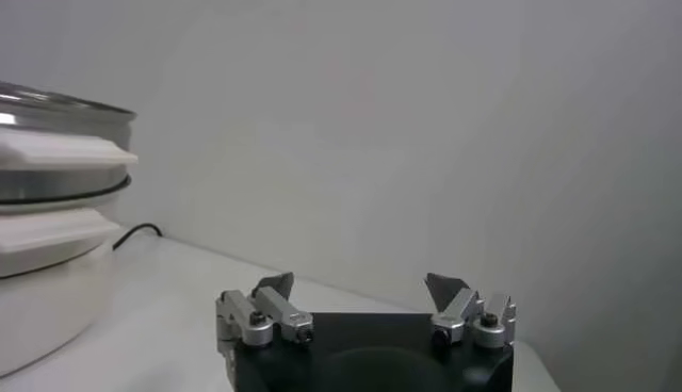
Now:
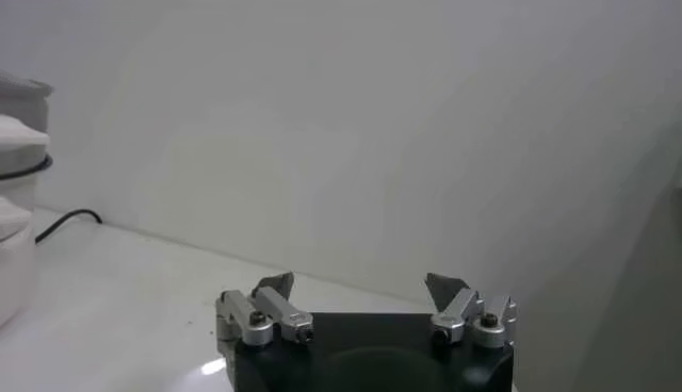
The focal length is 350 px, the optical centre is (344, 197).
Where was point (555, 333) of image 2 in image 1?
[624, 364]
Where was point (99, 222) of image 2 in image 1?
[159, 235]
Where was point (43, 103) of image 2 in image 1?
[127, 128]
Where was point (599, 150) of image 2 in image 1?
[669, 166]
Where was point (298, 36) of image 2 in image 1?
[349, 59]
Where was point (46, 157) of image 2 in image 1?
[126, 176]
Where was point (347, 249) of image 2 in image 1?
[396, 267]
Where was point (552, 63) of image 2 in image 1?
[612, 76]
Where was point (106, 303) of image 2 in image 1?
[170, 312]
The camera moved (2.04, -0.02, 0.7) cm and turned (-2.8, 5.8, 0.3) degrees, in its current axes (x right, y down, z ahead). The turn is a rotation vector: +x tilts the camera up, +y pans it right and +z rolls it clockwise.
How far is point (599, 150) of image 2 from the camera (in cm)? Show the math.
Same point in image 1: (669, 166)
Lens distortion: small
Without the rotation = (669, 166) rotated by (2.8, -5.8, -0.3) degrees = (610, 150)
Shift in x = 610 - 599 = 11 px
Pixels from centre = 610 - 344 = 266 px
Depth = (focal length · move right - pixels from centre · move ahead) / shift = (350 · 2.04 - 266 · 0.7) / 11 = (714 - 186.2) / 11 = 527.8 / 11 = 48.0 cm
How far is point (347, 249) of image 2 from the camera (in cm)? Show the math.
Same point in image 1: (396, 267)
Lens distortion: small
Without the rotation = (396, 267) rotated by (2.8, -5.8, -0.3) degrees = (360, 249)
Shift in x = 360 - 347 = 13 px
Pixels from centre = 360 - 344 = 16 px
Depth = (focal length · move right - pixels from centre · move ahead) / shift = (350 · 2.04 - 16 · 0.7) / 13 = (714 - 11.2) / 13 = 702.8 / 13 = 54.1 cm
